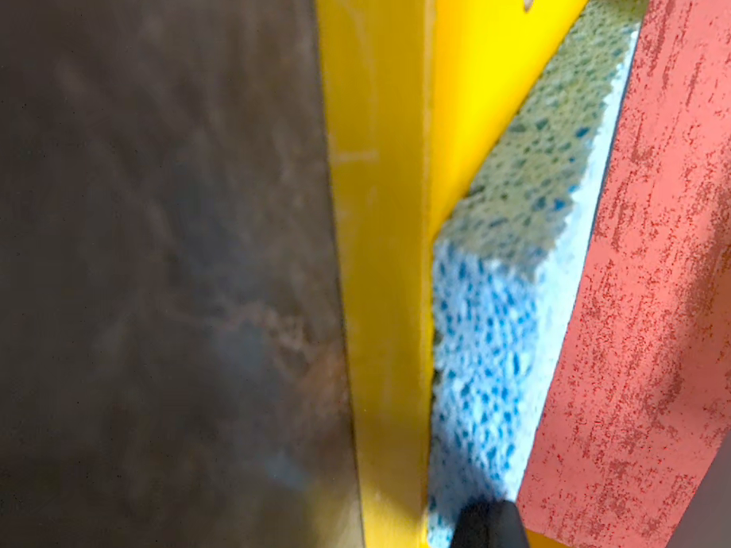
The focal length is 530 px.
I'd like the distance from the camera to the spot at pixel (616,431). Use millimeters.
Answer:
About 578 millimeters.
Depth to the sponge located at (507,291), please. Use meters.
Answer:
About 0.065 meters.
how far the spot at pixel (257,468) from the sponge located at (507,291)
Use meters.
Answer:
About 0.035 meters.
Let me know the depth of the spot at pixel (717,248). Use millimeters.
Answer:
About 402 millimeters.
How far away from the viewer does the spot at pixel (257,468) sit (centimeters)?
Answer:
About 7.0 centimeters.
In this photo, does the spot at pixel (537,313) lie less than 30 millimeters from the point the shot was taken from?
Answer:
No.
